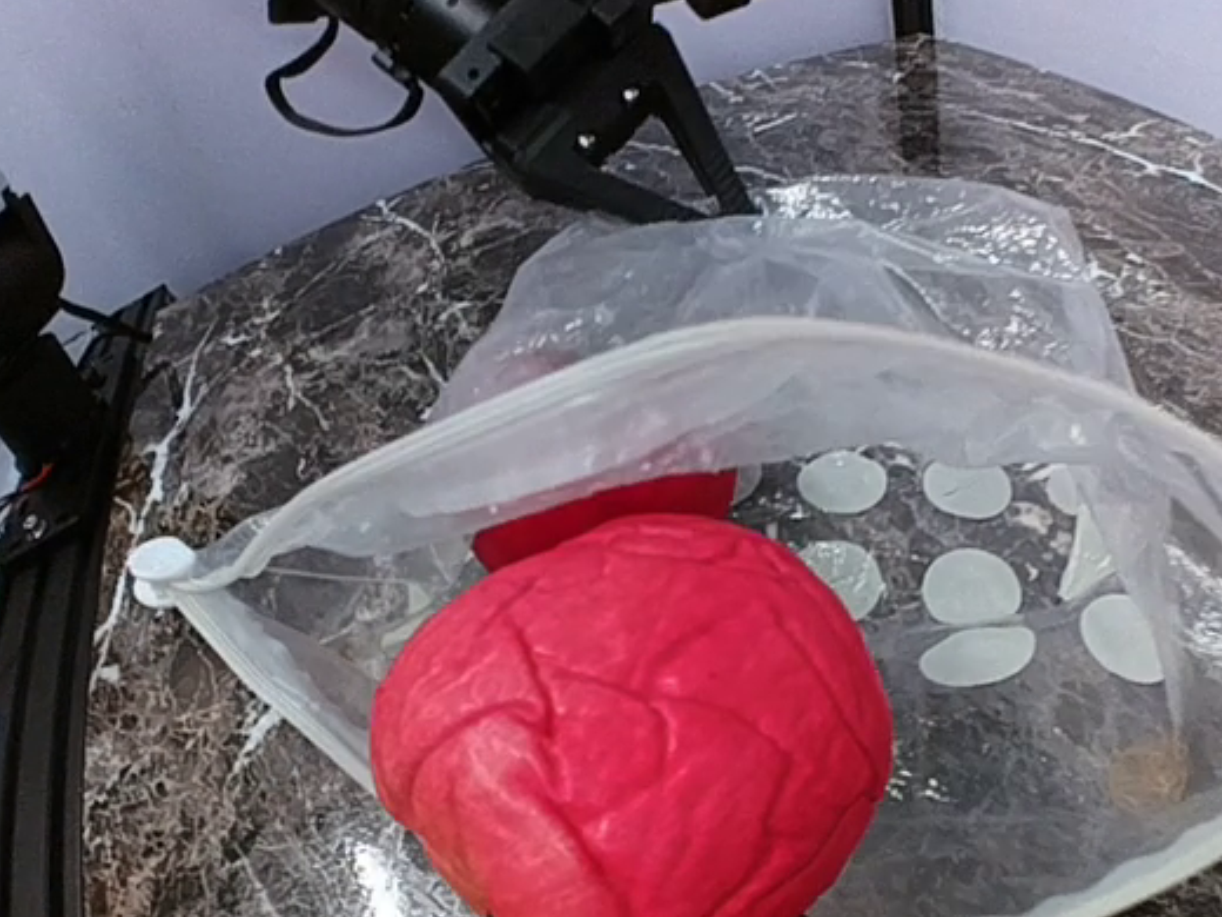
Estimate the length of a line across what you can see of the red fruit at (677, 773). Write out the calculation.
True size: about 5.4 cm
Edges: (482, 582), (810, 903)
Apparent size = sqrt((810 - 482)^2 + (903 - 582)^2) = 459 px
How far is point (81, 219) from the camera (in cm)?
48.4
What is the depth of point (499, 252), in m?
0.43
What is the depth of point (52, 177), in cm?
45.3
